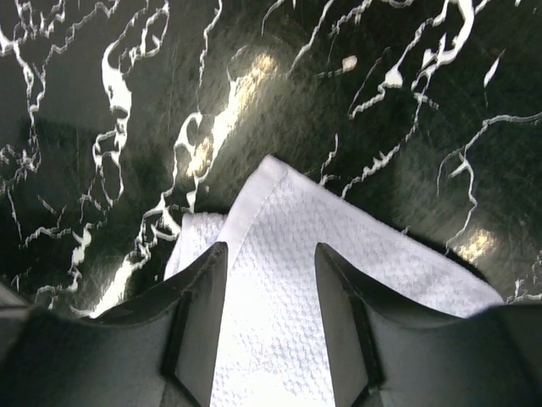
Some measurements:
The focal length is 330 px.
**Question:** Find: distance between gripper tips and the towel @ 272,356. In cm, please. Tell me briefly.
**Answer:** Straight-line range from the fingertips to the towel @ 272,356: 7.7 cm.

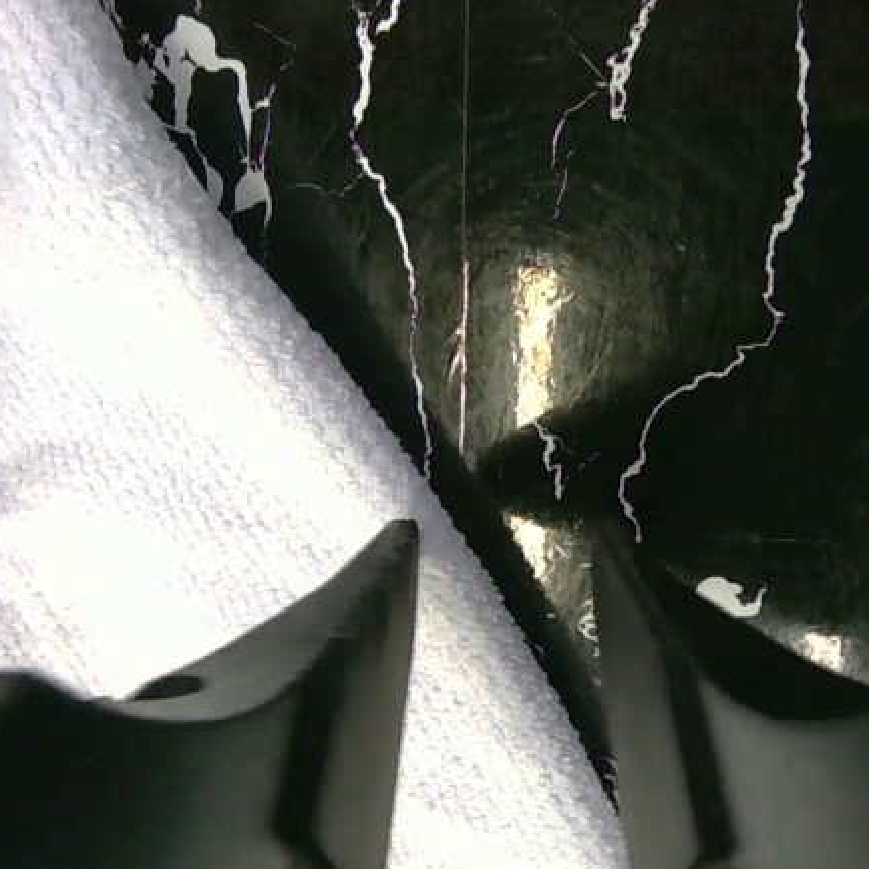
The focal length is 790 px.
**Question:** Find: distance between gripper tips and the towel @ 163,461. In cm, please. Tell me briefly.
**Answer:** Straight-line range from the fingertips to the towel @ 163,461: 9.3 cm.

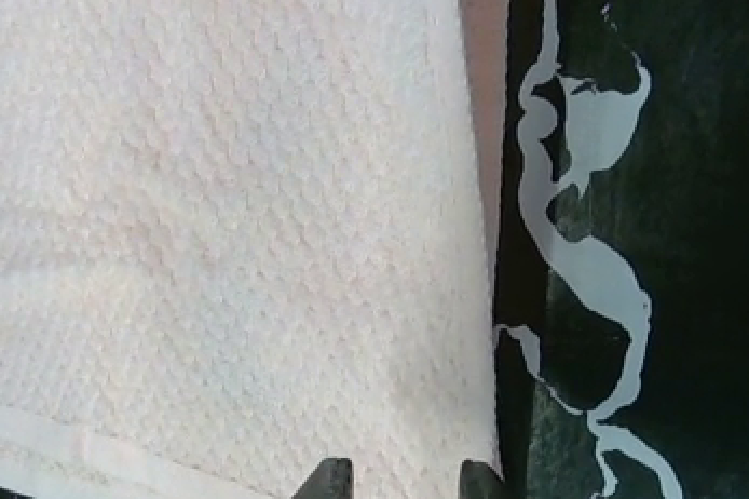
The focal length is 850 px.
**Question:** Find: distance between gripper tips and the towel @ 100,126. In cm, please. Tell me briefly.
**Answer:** Straight-line range from the fingertips to the towel @ 100,126: 11.0 cm.

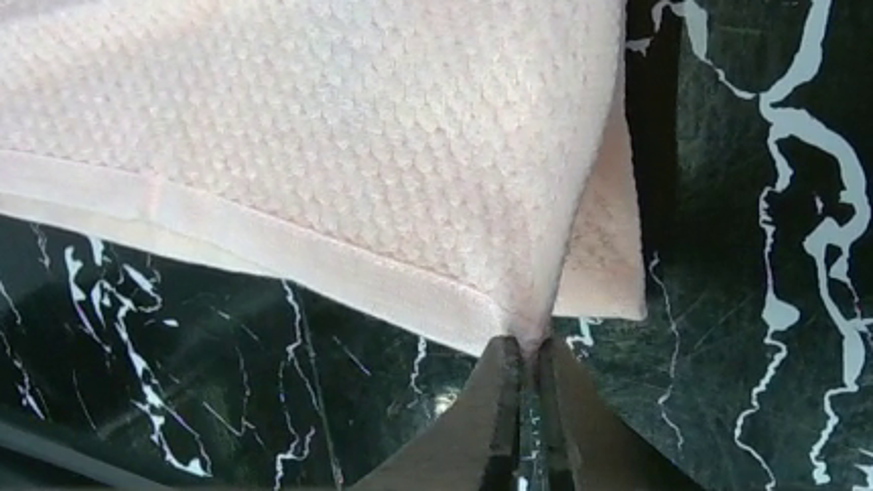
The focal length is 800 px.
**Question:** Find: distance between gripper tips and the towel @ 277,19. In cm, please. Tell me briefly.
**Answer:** Straight-line range from the fingertips to the towel @ 277,19: 9.3 cm.

